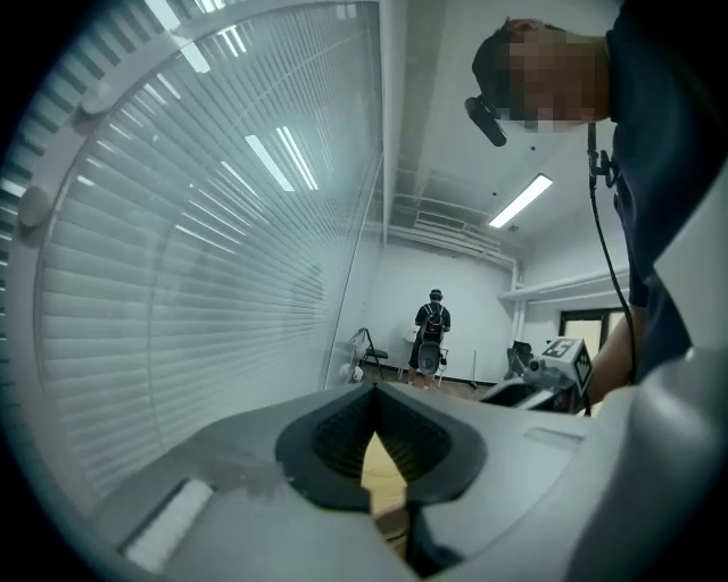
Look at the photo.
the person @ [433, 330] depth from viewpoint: 2.48 metres
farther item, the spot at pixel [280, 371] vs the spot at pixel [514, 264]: The spot at pixel [514, 264]
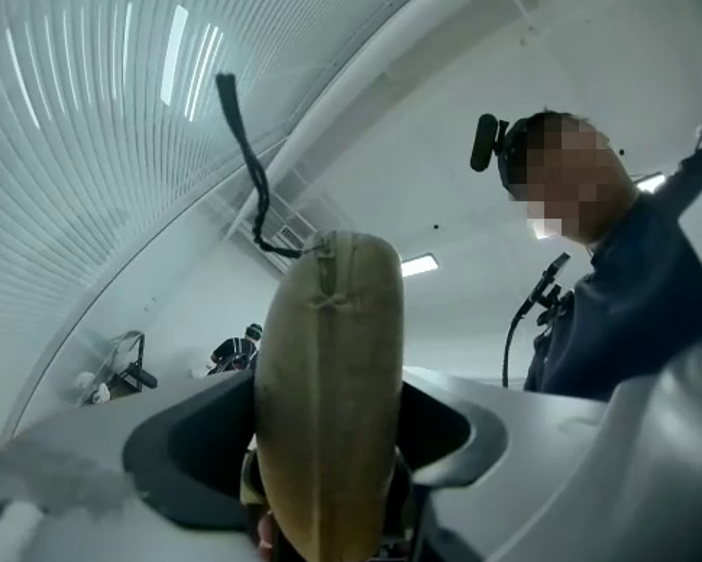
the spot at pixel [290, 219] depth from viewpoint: 3.46 metres
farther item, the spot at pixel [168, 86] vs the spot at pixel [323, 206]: The spot at pixel [323, 206]
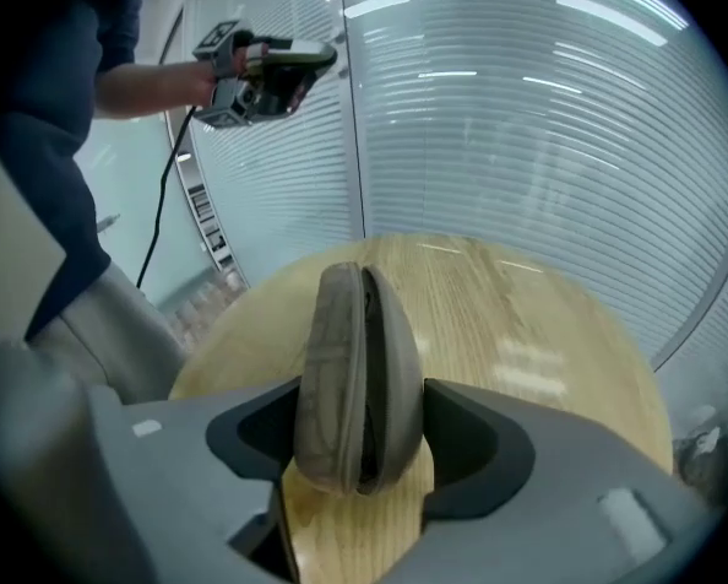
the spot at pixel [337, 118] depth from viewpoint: 0.37 metres
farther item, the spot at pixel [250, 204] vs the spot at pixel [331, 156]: The spot at pixel [250, 204]
